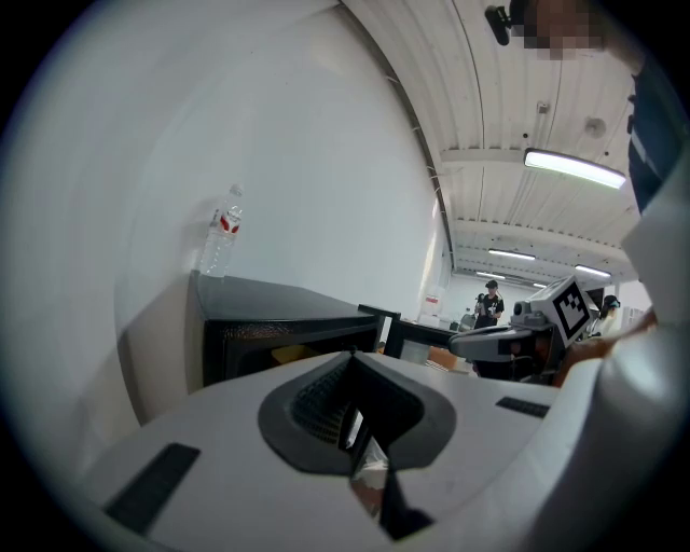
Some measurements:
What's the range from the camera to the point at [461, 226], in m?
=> 3.069
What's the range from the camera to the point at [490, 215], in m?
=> 2.369
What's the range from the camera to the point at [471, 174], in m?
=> 1.683
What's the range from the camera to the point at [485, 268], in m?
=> 3.839
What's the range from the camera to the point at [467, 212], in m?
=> 2.603
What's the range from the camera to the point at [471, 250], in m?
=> 3.751
